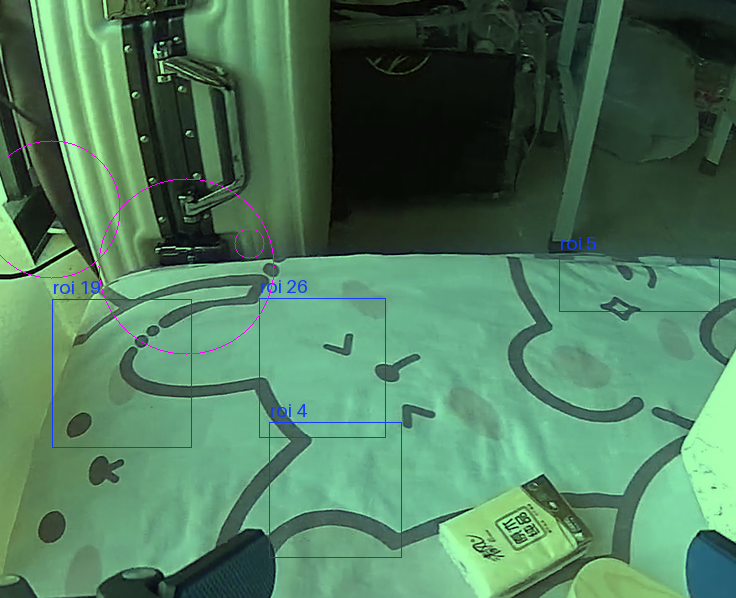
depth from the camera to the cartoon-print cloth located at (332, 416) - 42.4 centimetres
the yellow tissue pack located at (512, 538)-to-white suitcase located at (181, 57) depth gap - 13.8 centimetres
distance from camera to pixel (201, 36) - 44.9 centimetres
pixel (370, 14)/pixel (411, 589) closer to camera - pixel (411, 589)
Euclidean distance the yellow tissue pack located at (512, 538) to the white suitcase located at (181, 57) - 42.0 centimetres
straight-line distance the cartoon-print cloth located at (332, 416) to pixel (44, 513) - 22.0 centimetres
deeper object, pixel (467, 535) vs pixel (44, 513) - pixel (44, 513)
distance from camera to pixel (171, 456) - 40.6 centimetres
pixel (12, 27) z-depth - 49.0 centimetres
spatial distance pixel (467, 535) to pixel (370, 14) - 74.7 centimetres
